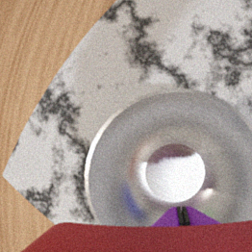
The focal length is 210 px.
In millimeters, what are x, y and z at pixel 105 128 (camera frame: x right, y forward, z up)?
(-17, 171, -2)

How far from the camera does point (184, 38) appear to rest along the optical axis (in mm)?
217

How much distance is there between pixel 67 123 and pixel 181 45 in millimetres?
159

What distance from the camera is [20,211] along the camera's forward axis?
9.81 inches

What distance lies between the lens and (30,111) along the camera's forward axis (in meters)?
0.247

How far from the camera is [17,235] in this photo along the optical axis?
0.251 m

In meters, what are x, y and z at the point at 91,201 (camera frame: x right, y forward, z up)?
(-0.033, 0.172, -0.066)

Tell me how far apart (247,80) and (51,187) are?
0.885 ft

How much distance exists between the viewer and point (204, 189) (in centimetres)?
20.5

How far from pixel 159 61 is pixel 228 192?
162 mm

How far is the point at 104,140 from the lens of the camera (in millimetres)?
183

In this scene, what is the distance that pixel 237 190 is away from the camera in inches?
7.07

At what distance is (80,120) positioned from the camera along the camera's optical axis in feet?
0.769

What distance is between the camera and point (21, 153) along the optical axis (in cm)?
24.8

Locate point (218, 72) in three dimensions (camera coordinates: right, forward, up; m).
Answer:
(0.103, 0.210, 0.062)

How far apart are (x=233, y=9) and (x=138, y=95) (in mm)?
168
